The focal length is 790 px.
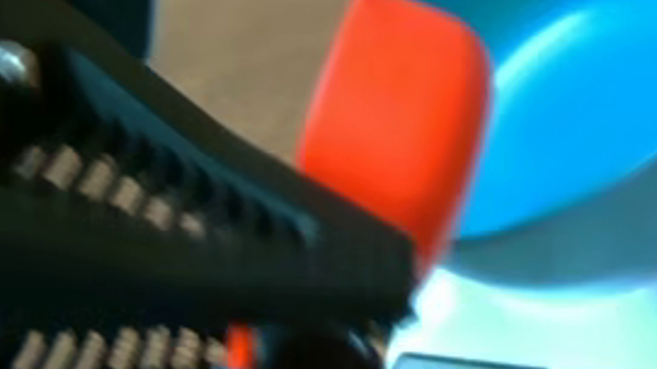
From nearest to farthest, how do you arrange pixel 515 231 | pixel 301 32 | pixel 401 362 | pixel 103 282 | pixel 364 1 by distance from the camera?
pixel 103 282, pixel 364 1, pixel 515 231, pixel 401 362, pixel 301 32

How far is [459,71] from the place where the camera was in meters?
0.127

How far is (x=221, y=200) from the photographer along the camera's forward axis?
0.343 feet

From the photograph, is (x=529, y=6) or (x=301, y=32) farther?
(x=301, y=32)

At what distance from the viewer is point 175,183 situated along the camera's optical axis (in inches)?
4.22

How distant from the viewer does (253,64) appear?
23.92 inches

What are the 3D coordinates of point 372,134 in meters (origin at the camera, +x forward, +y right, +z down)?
(0.123, 0.007, -0.008)

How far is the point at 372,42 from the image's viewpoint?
12.9 centimetres

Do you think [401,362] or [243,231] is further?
[401,362]

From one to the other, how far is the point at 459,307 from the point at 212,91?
0.375 m

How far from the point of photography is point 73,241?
0.086 metres

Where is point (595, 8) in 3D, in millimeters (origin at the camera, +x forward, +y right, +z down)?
(313, 104, -69)

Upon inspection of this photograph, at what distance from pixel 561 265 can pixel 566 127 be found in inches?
3.47

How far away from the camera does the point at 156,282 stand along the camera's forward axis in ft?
0.296

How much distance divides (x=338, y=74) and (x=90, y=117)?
0.130 feet

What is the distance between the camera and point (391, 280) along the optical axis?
0.340ft

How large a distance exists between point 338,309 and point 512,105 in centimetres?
23.9

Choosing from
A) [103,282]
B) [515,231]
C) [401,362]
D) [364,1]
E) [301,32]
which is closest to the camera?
[103,282]

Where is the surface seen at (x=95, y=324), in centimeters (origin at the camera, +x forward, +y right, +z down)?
(9.1, -2.7, 1.6)

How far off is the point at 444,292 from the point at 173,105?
0.715ft

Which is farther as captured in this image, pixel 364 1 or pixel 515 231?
pixel 515 231

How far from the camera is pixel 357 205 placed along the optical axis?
0.367ft

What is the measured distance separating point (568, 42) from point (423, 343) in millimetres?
133
